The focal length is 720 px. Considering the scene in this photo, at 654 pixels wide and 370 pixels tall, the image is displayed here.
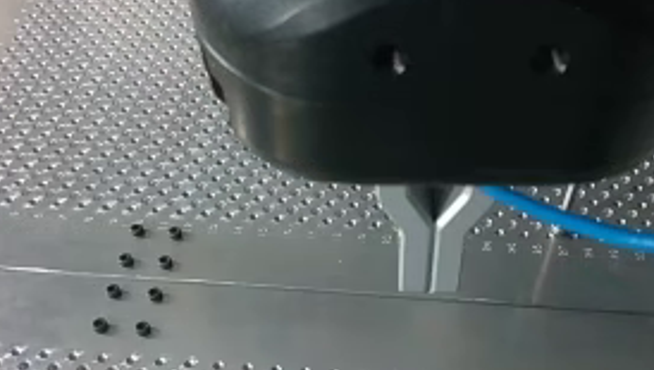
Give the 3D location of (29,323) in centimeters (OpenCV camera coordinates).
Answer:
(-21.1, 9.9, 52.9)

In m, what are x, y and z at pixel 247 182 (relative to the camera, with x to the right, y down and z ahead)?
(-0.068, -0.002, 0.623)

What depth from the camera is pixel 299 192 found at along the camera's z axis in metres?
0.614

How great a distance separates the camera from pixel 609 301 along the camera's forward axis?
52.4 centimetres

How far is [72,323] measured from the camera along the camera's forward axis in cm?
52.8

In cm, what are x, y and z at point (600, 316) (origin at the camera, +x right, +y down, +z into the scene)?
(20.1, 9.6, 51.6)

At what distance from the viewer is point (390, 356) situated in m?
0.498

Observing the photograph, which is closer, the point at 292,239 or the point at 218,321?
the point at 218,321

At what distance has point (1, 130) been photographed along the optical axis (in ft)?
2.221

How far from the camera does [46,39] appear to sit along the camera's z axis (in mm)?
773

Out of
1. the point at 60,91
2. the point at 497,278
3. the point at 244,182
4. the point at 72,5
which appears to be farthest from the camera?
the point at 72,5

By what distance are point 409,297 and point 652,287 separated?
0.186 meters

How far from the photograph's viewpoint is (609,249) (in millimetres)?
559

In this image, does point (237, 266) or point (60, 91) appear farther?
point (60, 91)

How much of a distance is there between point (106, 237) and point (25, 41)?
29.3 centimetres

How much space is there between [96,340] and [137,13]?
0.411 metres

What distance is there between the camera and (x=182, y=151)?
25.65 inches

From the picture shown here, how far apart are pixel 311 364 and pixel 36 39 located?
47.8 centimetres

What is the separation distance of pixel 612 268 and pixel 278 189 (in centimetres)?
27.8

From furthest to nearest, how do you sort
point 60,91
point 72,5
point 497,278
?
point 72,5
point 60,91
point 497,278

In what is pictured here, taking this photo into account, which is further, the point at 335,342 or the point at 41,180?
the point at 41,180

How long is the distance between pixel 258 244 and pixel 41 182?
7.78 inches

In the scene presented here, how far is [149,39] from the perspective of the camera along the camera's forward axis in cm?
77.2
